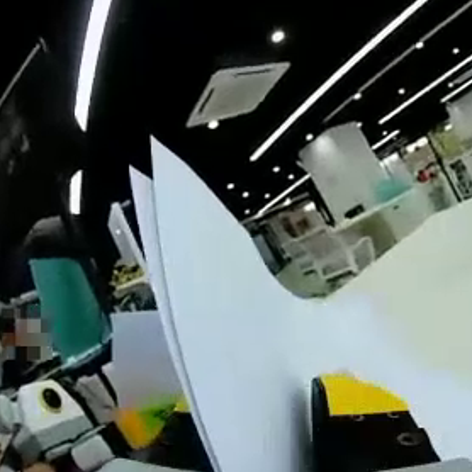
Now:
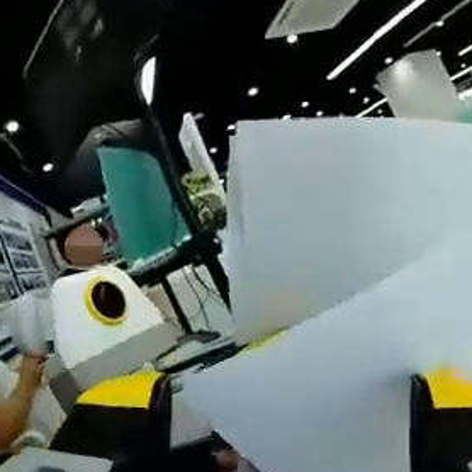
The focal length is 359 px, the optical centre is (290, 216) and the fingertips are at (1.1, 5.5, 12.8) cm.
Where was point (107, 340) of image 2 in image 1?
[52, 421]
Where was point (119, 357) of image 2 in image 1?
[60, 432]
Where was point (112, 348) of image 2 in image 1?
[56, 427]
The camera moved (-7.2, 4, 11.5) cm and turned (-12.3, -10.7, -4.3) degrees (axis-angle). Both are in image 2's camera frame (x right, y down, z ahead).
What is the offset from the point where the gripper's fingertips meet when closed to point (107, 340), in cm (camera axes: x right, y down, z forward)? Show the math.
Same point in image 1: (52, 421)
Lens distortion: too large to triangulate
Estimated depth ≈ 17.7 cm
Right of the camera ≈ -10.4 cm
Down from the camera ≈ 7.1 cm
From the fingertips = (right, down, depth) − fingertips = (-10.4, 7.1, 17.7) − (1.1, 5.5, 12.8) = (-11.5, 1.6, 4.9) cm
Between the fingers? no
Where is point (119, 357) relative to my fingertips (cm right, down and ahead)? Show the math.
Same point in image 1: (60, 432)
Lens distortion: too large to triangulate
Estimated depth ≈ 17.7 cm
Right of the camera ≈ -9.8 cm
Down from the camera ≈ 8.1 cm
From the fingertips = (right, down, depth) − fingertips = (-9.8, 8.1, 17.7) − (1.1, 5.5, 12.8) = (-10.9, 2.6, 4.9) cm
Between the fingers? no
